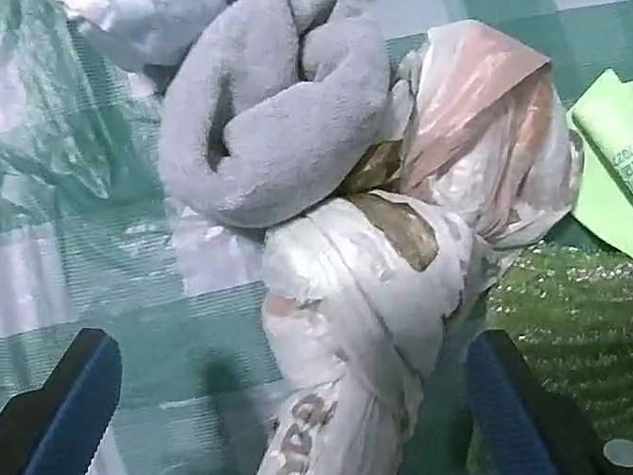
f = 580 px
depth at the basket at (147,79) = not in frame
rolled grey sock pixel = (285,124)
